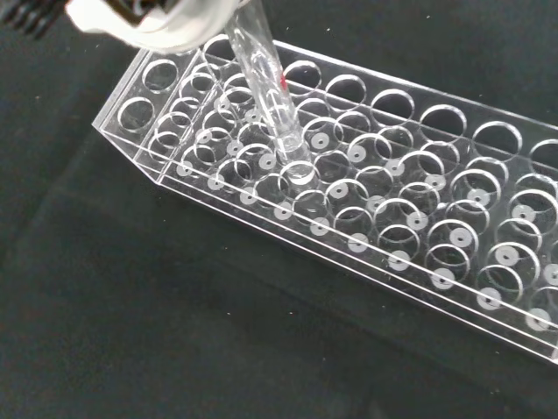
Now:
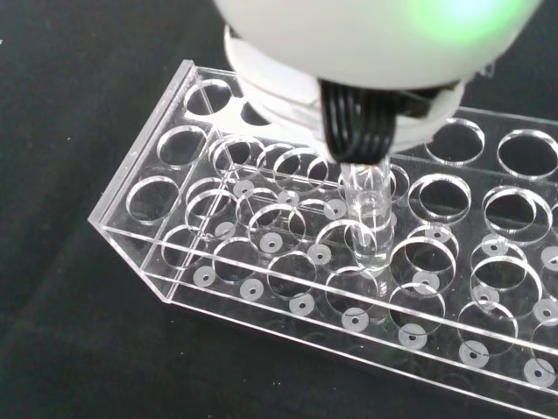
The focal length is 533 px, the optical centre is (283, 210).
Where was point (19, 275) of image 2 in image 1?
[56, 152]
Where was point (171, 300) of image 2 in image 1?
[160, 183]
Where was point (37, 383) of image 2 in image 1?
[66, 229]
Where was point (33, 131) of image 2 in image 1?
[69, 35]
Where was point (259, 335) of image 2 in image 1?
[218, 214]
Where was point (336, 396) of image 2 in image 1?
[262, 260]
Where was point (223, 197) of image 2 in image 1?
[205, 108]
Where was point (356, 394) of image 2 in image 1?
[275, 261]
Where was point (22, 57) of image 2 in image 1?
out of view
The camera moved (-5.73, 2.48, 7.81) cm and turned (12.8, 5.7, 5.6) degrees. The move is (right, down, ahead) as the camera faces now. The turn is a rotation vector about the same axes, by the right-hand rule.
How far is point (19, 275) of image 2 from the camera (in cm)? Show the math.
Same point in image 1: (56, 152)
Lens distortion: small
Without the rotation = (56, 152) rotated by (-12.8, -5.7, -5.6) degrees = (-10, 298)
Parallax in x = -10 - 19 = -29 px
Pixels from centre = -10 - 283 = -293 px
Depth = (focal length * move right - pixels from centre * move ahead) / parallax = (533 * (-5.73) - (-293) * 7.81) / (-29) = (-3054.09 - (-2288.33)) / (-29) = -765.76 / (-29) = 26.4 cm
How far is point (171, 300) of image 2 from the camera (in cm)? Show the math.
Same point in image 1: (160, 183)
Lens distortion: small
Without the rotation = (160, 183) rotated by (-12.8, -5.7, -5.6) degrees = (104, 319)
Parallax in x = 104 - 171 = -67 px
Pixels from centre = 104 - 283 = -179 px
Depth = (focal length * move right - pixels from centre * move ahead) / parallax = (533 * (-5.73) - (-179) * 7.81) / (-67) = (-3054.09 - (-1397.99)) / (-67) = -1656.1 / (-67) = 24.7 cm
